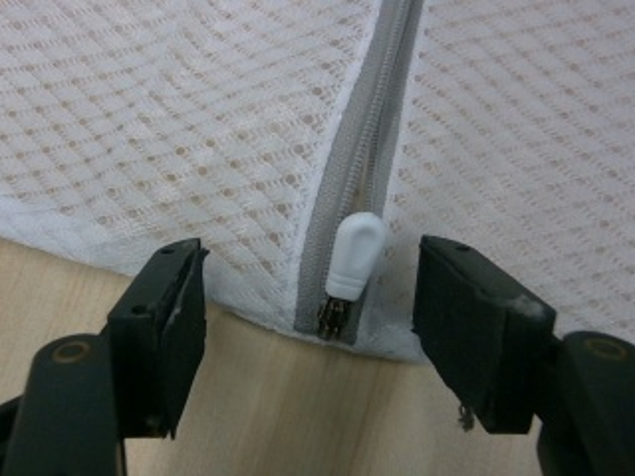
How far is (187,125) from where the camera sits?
123 millimetres

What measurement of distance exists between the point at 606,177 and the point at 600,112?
2.0 cm

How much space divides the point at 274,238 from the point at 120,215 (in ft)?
0.145

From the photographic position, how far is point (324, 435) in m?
0.111

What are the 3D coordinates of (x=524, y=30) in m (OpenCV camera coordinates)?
(0.063, -0.063, 0.136)

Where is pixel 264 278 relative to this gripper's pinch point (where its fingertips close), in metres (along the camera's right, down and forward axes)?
(-0.013, 0.003, 0.002)

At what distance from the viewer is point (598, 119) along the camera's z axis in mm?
134

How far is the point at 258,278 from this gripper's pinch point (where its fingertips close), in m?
0.016

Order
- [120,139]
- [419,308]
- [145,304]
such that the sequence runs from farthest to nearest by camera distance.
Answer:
[120,139] → [419,308] → [145,304]

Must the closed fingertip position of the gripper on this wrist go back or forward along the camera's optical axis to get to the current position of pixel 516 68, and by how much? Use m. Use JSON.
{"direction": "forward", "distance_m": 0.021}

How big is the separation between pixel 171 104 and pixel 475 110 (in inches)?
3.53

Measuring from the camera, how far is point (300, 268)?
4.60 inches

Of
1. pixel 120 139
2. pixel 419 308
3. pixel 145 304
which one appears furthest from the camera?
pixel 120 139

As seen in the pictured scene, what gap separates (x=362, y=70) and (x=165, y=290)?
0.092 m

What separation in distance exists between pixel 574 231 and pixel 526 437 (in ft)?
0.186

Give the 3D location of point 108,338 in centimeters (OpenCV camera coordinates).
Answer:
(-3.3, 1.6, 6.5)

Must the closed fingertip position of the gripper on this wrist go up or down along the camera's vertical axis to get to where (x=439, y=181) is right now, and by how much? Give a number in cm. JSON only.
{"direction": "up", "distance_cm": 2.4}

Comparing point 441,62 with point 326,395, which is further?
point 441,62

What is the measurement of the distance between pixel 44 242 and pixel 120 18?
0.239ft

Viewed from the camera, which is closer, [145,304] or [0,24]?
[145,304]

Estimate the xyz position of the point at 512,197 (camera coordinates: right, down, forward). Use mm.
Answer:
(54, -11, 126)

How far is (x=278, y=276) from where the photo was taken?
116mm

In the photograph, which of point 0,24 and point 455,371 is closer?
point 455,371

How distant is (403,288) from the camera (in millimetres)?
120

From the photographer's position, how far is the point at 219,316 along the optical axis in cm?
11.5

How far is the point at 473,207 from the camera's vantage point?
12.5cm

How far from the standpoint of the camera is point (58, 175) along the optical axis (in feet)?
0.386
